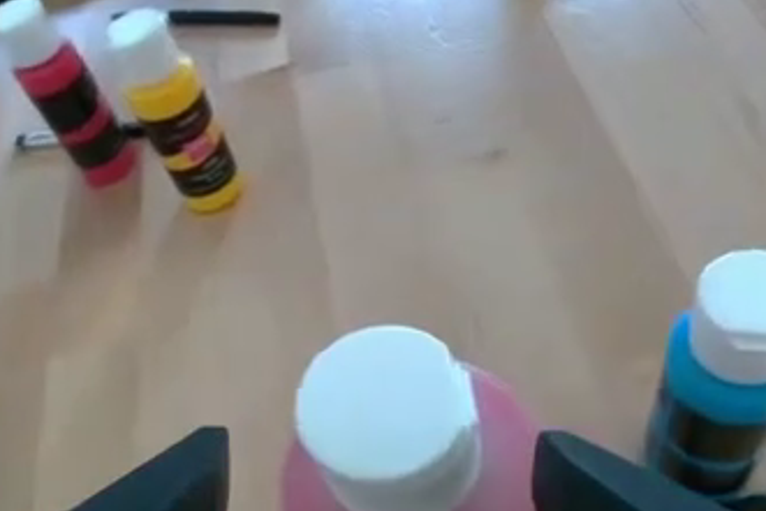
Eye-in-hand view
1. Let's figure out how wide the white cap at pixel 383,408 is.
The white cap at pixel 383,408 is roughly 2.7 centimetres across.
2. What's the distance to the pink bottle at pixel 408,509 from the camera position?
The z-distance from the camera to the pink bottle at pixel 408,509 is 12.0 centimetres.
